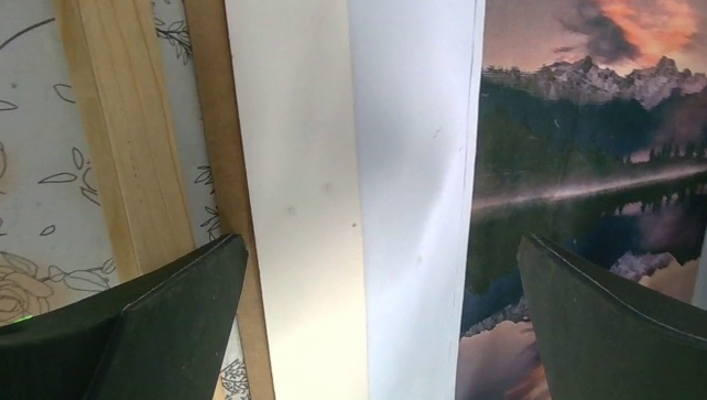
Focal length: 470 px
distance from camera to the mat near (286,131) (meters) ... 0.15
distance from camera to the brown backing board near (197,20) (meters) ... 0.13
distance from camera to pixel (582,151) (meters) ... 0.22
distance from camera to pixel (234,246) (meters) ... 0.14
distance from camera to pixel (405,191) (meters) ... 0.18
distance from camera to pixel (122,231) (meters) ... 0.14
